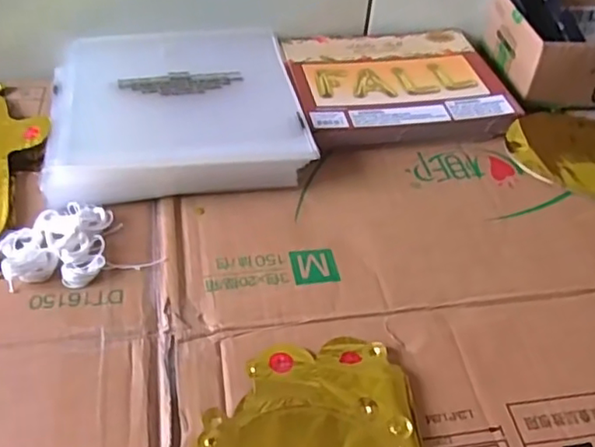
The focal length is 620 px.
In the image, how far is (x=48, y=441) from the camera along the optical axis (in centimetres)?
35.7

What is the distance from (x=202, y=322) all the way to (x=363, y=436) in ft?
0.43

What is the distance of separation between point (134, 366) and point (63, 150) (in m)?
0.21

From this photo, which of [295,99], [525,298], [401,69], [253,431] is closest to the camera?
[253,431]

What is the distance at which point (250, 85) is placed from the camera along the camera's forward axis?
0.59 m

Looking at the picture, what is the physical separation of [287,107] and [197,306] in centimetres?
21.7

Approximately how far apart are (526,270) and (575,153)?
0.585ft

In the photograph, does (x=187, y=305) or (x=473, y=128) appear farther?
(x=473, y=128)

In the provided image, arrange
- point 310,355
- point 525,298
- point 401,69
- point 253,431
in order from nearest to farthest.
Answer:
point 253,431
point 310,355
point 525,298
point 401,69

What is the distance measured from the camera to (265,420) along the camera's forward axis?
37.3 cm

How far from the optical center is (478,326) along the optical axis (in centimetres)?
43.6

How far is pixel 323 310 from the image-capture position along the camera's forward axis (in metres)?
0.44

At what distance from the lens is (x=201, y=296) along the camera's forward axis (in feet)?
1.45

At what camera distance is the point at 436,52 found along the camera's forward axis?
2.166 feet

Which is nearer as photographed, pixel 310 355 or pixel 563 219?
pixel 310 355

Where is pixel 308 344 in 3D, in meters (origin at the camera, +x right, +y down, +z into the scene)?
(0.007, 0.081, 0.416)

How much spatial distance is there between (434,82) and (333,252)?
0.24m

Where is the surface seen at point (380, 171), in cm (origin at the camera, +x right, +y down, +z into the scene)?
(7.3, -4.6, 55.1)

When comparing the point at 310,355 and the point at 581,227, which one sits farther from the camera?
the point at 581,227

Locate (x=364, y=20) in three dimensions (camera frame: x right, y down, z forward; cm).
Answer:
(7.3, -22.3, 68.6)

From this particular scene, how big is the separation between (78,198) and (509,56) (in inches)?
17.77

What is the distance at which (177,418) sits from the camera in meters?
0.38

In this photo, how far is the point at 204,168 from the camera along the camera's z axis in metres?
0.51
